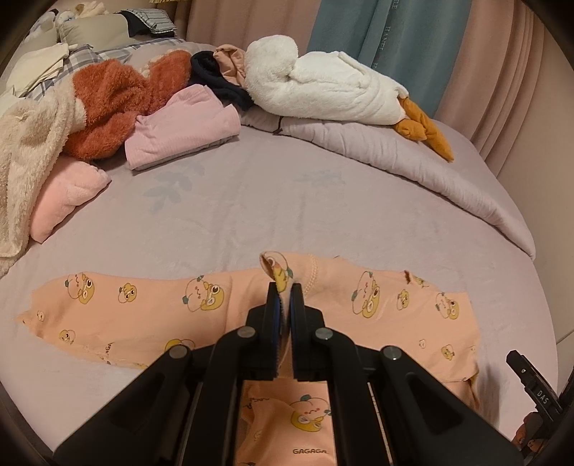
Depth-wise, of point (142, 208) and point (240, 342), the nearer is point (240, 342).
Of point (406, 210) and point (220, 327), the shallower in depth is point (220, 327).
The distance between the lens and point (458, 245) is thirty-six centimetres.
